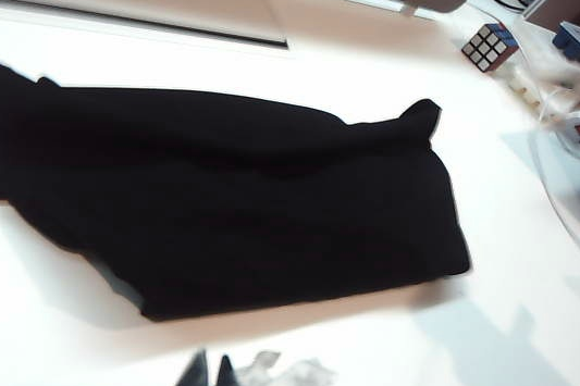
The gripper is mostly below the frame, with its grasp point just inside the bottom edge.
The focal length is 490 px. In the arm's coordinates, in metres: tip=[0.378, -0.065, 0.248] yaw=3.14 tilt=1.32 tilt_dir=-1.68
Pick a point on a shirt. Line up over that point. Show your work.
Shirt: pixel (209, 202)
Spot straight below the gripper: below the picture
Error right in the picture ≈ 0.040 m
Error up in the picture ≈ 0.203 m
Picture right, in the arm's axes = (cos(yaw), sin(yaw)) = (cos(3.14), sin(3.14)) = (-1.000, 0.002)
Picture up, in the arm's axes = (-sin(yaw), cos(yaw)) = (-0.002, -1.000)
Move = error right × picture right + error up × picture up = 0.040 × (-1.000, 0.002) + 0.203 × (-0.002, -1.000) = (-0.040, -0.203) m
Goal = tip + move = (0.378, -0.065) + (-0.040, -0.203) = (0.338, -0.268) m
Length of the move = √((-0.040)² + (-0.203)²) = 0.207 m
Lined up before moving (within 0.02 m)? 0.207 ≥ 0.02, so no
